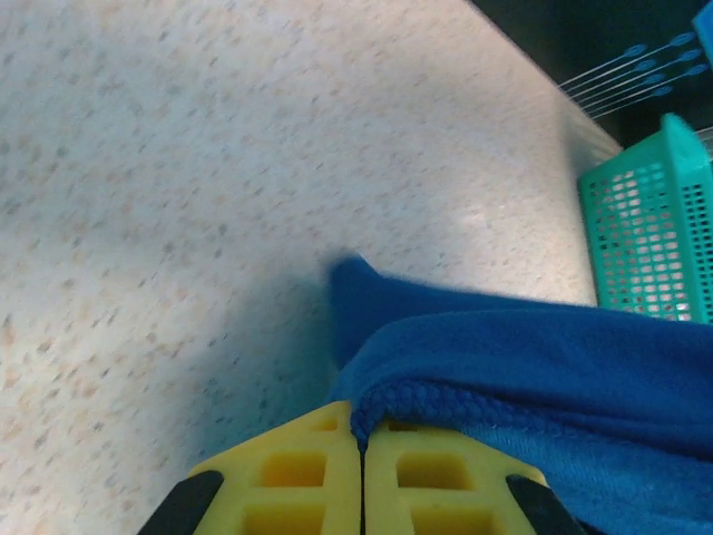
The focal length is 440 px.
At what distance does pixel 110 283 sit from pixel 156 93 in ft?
0.284

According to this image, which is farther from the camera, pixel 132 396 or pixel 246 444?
pixel 132 396

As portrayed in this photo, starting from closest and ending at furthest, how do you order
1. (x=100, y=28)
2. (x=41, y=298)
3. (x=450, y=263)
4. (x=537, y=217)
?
1. (x=41, y=298)
2. (x=100, y=28)
3. (x=450, y=263)
4. (x=537, y=217)

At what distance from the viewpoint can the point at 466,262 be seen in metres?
0.336

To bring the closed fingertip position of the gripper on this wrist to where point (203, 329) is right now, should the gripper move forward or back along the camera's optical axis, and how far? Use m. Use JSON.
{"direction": "forward", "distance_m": 0.095}

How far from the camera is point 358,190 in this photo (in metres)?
0.267

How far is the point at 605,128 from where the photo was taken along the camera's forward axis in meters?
0.632

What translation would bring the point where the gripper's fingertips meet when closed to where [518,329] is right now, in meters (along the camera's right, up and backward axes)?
(0.035, 0.020, -0.003)

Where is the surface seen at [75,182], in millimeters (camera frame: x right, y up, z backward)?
(-107, 32, -163)

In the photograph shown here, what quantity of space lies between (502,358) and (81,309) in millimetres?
148

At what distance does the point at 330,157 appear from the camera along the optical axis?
25.5 centimetres

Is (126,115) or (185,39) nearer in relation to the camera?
(126,115)

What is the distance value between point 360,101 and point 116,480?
0.240 meters

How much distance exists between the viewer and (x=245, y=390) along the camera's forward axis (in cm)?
19.8

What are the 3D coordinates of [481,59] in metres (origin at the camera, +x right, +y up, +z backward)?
(0.118, 0.195, -0.406)

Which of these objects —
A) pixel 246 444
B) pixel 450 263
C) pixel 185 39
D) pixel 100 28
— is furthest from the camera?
pixel 450 263

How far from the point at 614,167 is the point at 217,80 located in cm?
45.5

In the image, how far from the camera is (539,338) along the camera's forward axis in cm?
9.5

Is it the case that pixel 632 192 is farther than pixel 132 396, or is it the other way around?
pixel 632 192

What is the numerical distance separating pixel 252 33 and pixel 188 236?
119mm

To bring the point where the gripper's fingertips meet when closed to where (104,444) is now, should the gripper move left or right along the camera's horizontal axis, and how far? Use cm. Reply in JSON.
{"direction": "left", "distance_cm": 9.4}

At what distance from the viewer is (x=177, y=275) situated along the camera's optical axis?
18.4cm

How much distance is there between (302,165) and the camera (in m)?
0.240

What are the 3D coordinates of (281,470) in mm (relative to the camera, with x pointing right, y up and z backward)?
(-13, -34, -72)

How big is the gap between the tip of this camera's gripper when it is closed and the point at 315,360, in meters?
0.136

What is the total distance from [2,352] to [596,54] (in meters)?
0.573

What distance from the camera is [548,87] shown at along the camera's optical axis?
1.677 feet
